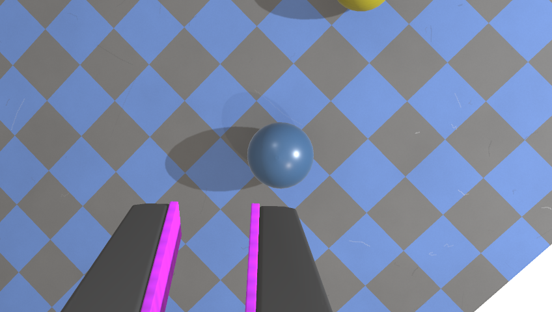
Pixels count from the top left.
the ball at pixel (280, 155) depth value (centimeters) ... 29.8
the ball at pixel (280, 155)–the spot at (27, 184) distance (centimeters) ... 19.5
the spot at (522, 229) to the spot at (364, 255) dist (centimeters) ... 10.4
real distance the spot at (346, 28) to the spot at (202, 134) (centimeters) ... 12.2
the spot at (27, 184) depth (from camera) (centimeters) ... 36.1
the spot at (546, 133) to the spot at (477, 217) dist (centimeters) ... 7.0
